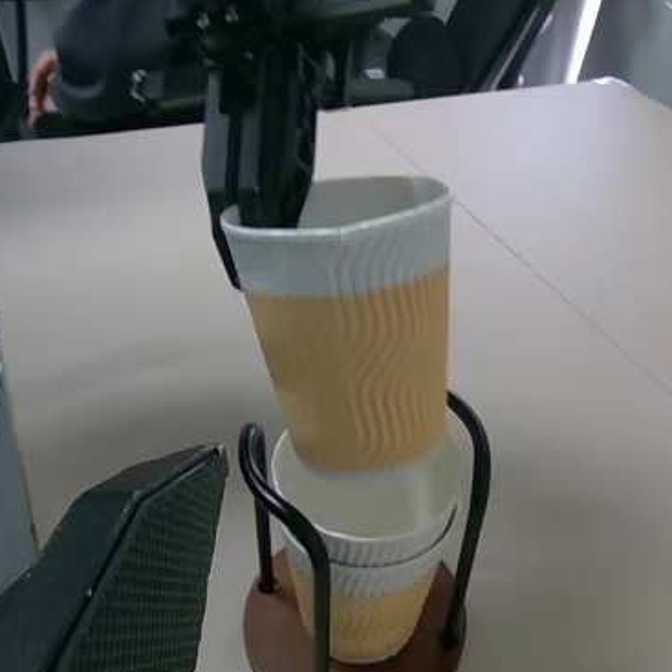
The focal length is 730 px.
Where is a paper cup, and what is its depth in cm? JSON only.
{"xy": [346, 290], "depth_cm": 19.4}
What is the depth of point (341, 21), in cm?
21.4
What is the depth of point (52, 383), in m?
0.446
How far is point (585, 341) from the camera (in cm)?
51.8
